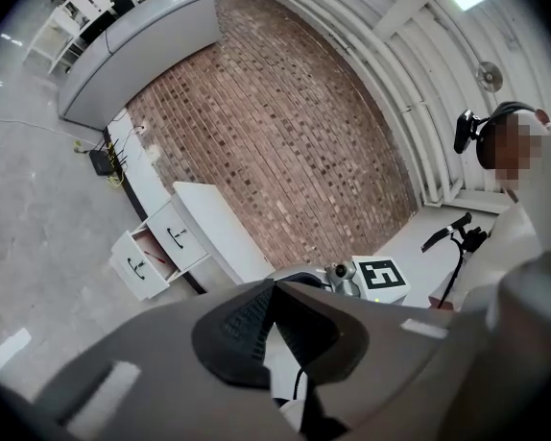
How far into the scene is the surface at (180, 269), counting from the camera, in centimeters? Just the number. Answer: 63.6
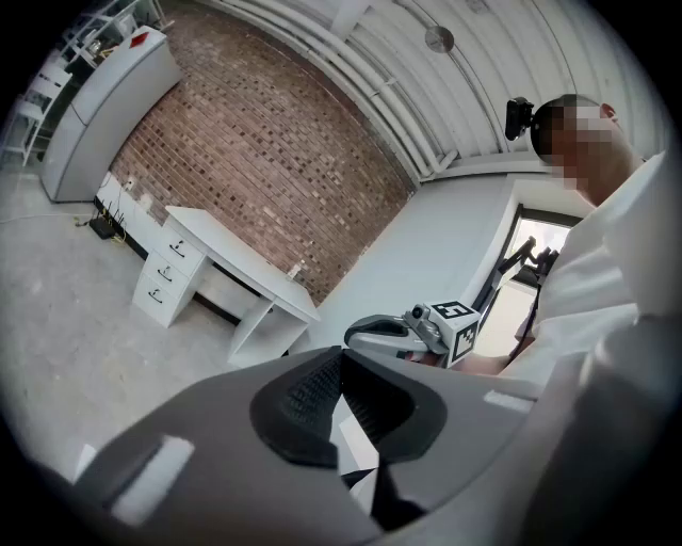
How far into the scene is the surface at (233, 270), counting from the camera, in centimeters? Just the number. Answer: 84.1
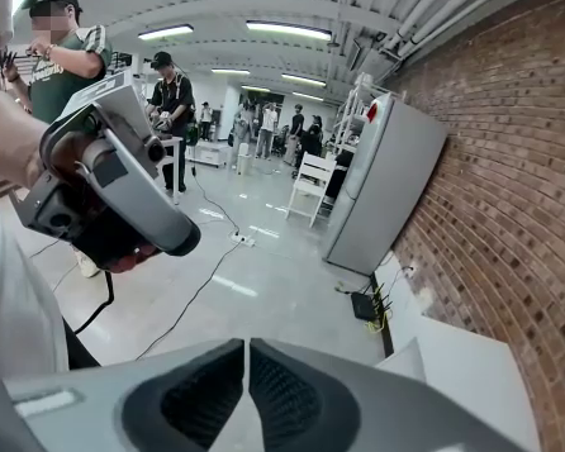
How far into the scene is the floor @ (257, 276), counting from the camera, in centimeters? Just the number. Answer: 145.3
